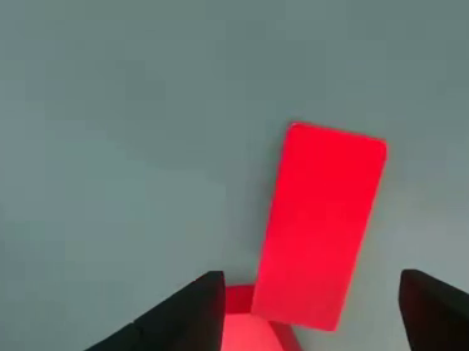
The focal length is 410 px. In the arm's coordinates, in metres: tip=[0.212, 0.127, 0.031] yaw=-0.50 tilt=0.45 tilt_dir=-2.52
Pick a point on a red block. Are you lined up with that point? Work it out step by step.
Red block: at (319, 226)
Going straight down, the gripper lands at: (333, 244)
Error right in the image ≈ -0.005 m
Error up in the image ≈ 0.005 m
Image right, in the arm's axes = (cos(yaw), sin(yaw)) = (cos(-0.50), sin(-0.50)) = (0.878, -0.479)
Image up, in the arm's axes = (-sin(yaw), cos(yaw)) = (0.479, 0.878)
Move = error right × image right + error up × image up = -0.005 × (0.878, -0.479) + 0.005 × (0.479, 0.878) = (-0.002, 0.007) m
Target = tip + move = (0.212, 0.127) + (-0.002, 0.007) = (0.210, 0.134) m
Length of the move = √((-0.002)² + 0.007²) = 0.007 m
Lined up (within 0.02 m)? 0.007 < 0.02, so yes
